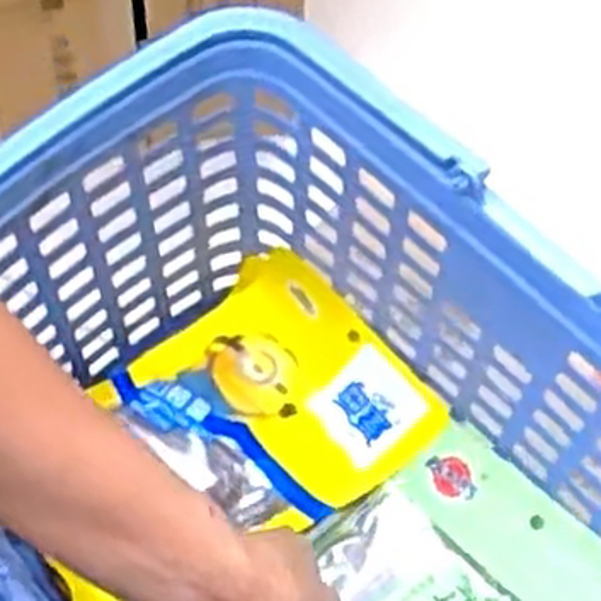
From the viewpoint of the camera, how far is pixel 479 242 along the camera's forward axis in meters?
0.561

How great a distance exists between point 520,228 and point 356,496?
8.31 inches

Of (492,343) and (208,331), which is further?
(208,331)

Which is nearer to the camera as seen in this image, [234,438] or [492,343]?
[492,343]

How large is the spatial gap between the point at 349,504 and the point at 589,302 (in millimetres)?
219

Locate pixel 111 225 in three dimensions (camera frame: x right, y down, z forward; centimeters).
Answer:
(-9.9, -3.9, 63.9)

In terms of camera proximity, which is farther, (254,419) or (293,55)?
(254,419)

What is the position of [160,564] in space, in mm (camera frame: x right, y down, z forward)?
(-57, 108, 489)

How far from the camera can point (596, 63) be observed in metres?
1.930

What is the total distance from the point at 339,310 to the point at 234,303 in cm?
6.5

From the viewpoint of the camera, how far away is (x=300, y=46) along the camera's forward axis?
22.97 inches

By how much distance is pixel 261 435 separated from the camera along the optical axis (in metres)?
0.693

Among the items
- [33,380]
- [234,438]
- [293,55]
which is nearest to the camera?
[33,380]

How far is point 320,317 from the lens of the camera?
0.722 m

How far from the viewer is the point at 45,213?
0.592m

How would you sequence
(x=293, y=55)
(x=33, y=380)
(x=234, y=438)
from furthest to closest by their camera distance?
(x=234, y=438), (x=293, y=55), (x=33, y=380)

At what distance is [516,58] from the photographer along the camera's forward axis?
6.338ft

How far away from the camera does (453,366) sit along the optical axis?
66.1 centimetres

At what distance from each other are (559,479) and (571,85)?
1.404 meters

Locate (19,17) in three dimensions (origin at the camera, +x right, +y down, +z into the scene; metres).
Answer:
(-0.265, -0.266, 1.149)

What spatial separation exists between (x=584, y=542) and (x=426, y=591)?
86mm

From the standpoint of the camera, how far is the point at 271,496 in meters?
0.677

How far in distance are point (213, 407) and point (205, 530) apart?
0.210m
